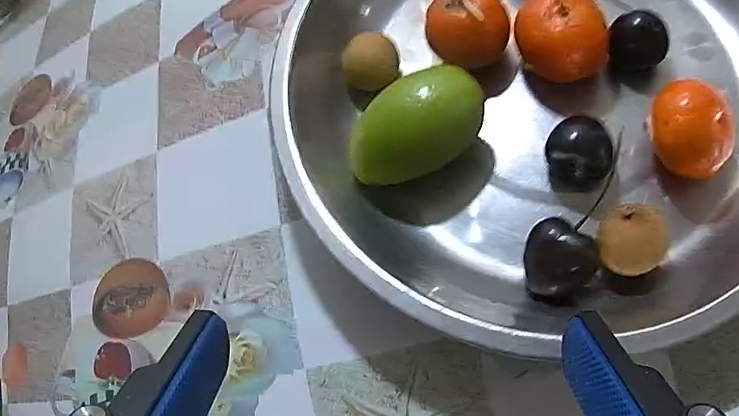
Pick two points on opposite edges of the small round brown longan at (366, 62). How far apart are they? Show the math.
Real size ~ 2.4 cm
Endpoints: (342, 69), (397, 55)
Size in the image = sqrt((397 - 342)**2 + (69 - 55)**2) = 57 px
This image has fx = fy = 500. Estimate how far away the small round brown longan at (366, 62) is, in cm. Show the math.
Distance = focal length * real size / size in the image = 500 * 2.4 / 57 = 21.1 cm
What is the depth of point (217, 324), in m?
0.104
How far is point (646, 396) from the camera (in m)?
0.076
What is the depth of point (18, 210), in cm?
25.6
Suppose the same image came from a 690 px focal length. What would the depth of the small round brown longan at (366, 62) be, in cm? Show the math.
Distance = focal length * real size / size in the image = 690 * 2.4 / 57 = 29.1 cm
